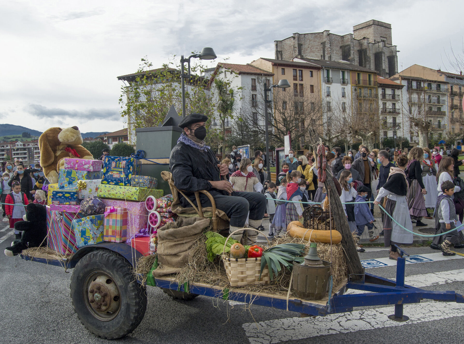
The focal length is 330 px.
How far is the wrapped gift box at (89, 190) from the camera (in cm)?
430.9
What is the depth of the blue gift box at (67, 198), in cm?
420.7
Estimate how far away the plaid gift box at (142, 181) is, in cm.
417.2
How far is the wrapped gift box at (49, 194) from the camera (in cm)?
444.9
